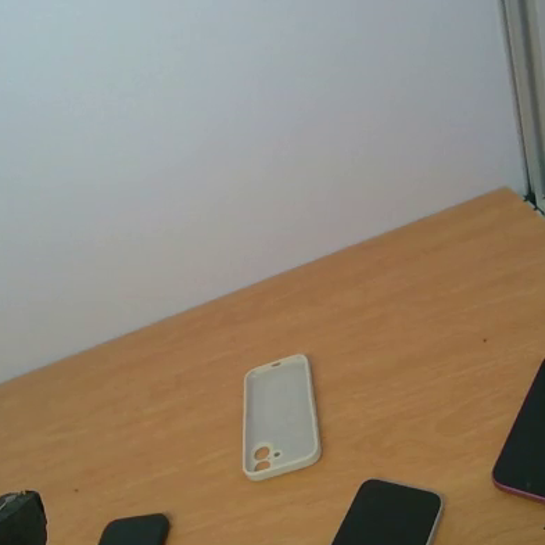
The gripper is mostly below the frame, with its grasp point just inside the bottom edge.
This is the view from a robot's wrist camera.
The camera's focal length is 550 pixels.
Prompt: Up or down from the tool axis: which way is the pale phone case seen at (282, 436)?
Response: For pointing at the pale phone case seen at (282, 436), the required vertical shift in the gripper frame is down.

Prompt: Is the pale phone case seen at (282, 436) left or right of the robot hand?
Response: The answer is left.

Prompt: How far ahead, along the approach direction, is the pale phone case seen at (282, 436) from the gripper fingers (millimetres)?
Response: The pale phone case seen at (282, 436) is 358 millimetres ahead.

